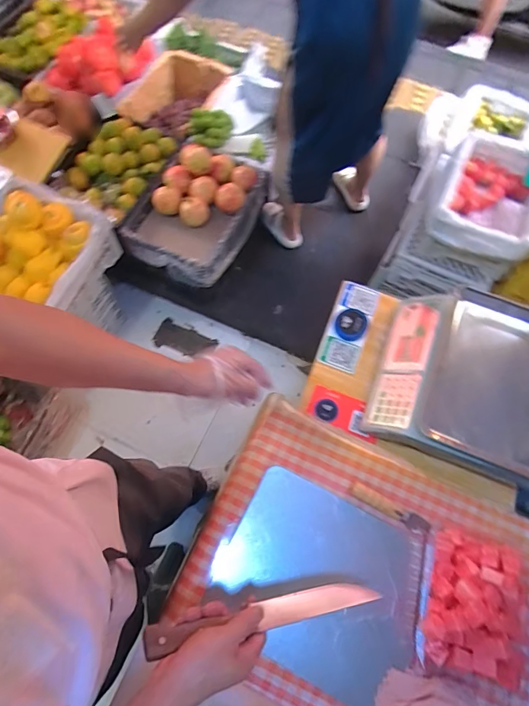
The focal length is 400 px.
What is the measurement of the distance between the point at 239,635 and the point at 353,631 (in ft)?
0.762

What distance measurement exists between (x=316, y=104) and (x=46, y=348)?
1.040 m

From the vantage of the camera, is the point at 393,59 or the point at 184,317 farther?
the point at 184,317

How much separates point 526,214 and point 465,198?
19.6 centimetres

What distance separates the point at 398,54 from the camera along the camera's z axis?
3.728ft

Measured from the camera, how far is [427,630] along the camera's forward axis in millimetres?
507

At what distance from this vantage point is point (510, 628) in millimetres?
518

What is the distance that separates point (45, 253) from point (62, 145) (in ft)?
1.404

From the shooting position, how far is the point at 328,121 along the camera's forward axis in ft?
3.904

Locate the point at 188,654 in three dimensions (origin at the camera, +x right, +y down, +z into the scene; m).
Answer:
(-0.077, 0.302, 0.387)

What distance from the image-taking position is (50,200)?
1.193 metres

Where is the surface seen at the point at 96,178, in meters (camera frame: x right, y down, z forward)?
(-0.617, -0.638, 1.458)

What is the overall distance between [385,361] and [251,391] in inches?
15.87

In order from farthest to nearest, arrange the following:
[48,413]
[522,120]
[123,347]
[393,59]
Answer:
[522,120] → [48,413] → [393,59] → [123,347]

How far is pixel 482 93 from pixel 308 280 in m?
0.964

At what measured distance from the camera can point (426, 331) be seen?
85.2 centimetres

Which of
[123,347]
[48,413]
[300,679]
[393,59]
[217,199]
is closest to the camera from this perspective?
[123,347]

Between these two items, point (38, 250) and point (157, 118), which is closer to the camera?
point (38, 250)

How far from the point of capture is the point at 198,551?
585 millimetres

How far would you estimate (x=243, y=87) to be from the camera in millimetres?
1741

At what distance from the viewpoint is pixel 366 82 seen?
1.130m

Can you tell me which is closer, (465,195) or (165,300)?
(465,195)

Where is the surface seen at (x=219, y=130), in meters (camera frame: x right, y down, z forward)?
(-0.168, -0.821, 1.494)
